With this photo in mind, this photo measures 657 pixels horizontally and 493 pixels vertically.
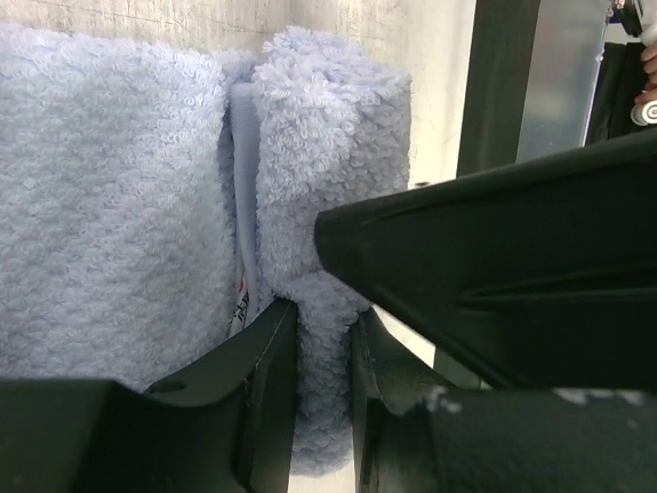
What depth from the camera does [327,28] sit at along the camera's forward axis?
0.153m

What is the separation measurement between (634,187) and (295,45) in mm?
92

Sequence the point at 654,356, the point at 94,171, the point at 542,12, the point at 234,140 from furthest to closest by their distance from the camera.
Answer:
the point at 542,12
the point at 234,140
the point at 94,171
the point at 654,356

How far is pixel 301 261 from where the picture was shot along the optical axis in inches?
4.63

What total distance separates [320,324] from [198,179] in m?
0.049

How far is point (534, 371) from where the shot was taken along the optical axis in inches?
3.42

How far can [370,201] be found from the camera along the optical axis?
0.095 metres

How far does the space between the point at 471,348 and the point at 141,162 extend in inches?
3.31

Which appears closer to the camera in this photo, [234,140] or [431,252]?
[431,252]

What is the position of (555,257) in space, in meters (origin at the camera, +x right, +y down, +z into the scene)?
(0.041, 0.002, 0.079)

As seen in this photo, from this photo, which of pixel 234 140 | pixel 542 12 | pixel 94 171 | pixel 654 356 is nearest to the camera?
pixel 654 356

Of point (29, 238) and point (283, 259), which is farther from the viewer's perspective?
point (283, 259)

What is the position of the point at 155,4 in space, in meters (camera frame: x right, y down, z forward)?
(-0.040, -0.056, 0.104)

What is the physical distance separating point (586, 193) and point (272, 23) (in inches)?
4.01

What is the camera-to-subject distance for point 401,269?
94 mm

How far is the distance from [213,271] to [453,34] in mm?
187

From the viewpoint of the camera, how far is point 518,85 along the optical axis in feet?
1.144

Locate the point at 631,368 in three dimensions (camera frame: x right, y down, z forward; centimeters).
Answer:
(5.5, 2.2, 7.9)

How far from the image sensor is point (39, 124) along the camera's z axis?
8.7 centimetres

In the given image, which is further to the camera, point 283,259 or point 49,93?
point 283,259

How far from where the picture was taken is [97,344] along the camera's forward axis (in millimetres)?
105

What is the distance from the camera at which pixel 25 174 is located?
8.7 cm
